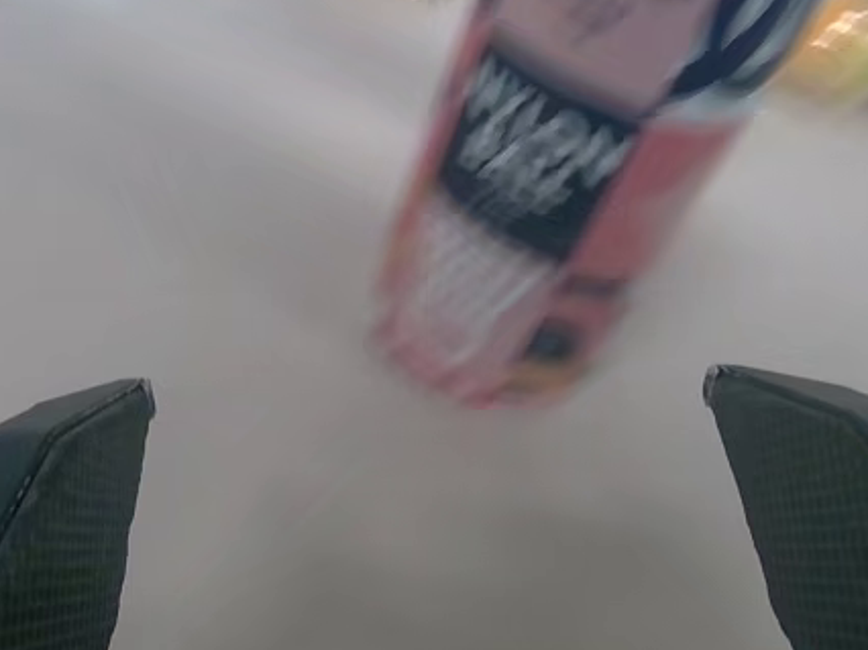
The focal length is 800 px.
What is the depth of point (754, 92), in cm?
15.9
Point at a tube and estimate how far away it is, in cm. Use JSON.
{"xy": [583, 113], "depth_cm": 16.1}
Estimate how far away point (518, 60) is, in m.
0.164
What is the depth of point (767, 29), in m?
0.147
